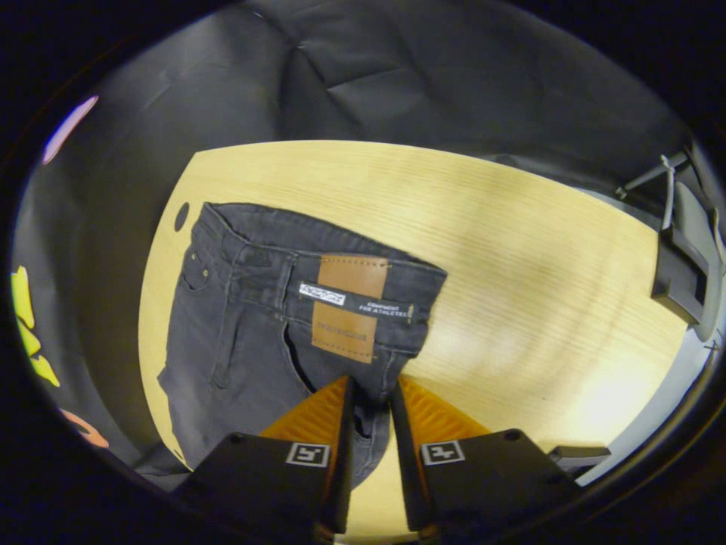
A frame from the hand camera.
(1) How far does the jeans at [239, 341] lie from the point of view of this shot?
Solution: 0.190 m.
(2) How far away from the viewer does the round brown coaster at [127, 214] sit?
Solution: The camera can't see the round brown coaster from here.
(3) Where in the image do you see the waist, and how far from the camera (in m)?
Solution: [308, 288], 0.163 m
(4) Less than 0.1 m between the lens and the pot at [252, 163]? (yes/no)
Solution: I can't tell, because I don't see any pot.
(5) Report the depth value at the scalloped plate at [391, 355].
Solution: I don't see the scalloped plate anywhere in the frame.
